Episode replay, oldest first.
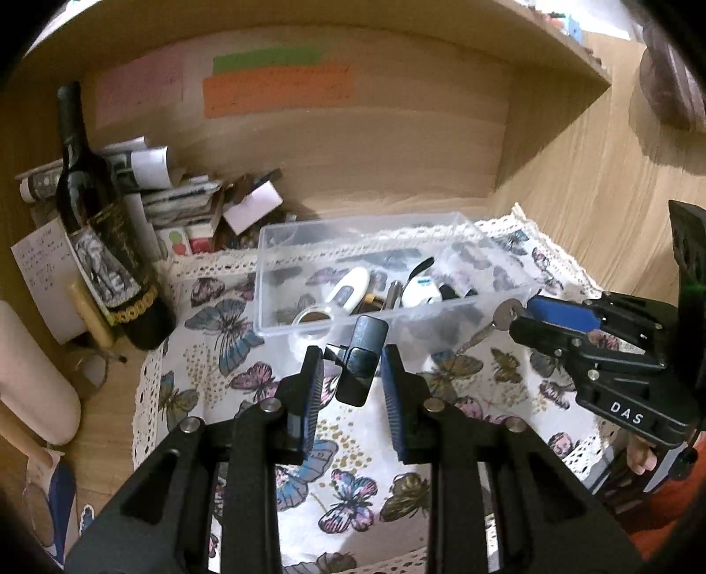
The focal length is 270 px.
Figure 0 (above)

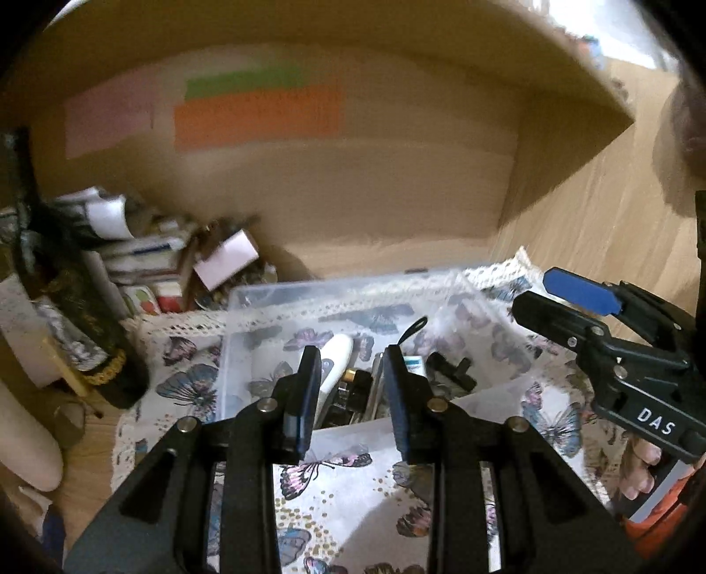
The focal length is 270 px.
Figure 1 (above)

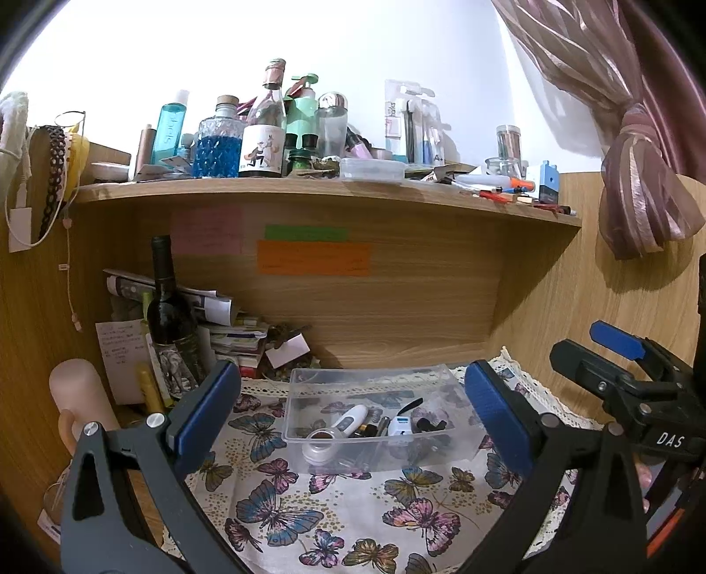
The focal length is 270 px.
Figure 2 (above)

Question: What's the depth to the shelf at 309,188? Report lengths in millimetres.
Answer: 253 mm

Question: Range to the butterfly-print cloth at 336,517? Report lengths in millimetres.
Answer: 221 mm

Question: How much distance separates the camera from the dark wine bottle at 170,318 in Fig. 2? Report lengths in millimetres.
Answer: 285 mm

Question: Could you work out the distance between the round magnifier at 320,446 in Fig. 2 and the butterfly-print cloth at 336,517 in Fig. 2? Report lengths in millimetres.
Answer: 91 mm

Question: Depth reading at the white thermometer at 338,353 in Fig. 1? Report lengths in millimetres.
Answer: 264 mm

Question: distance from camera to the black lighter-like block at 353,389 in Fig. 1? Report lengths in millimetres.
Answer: 235 mm

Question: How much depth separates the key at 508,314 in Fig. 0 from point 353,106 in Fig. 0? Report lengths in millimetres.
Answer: 164 mm

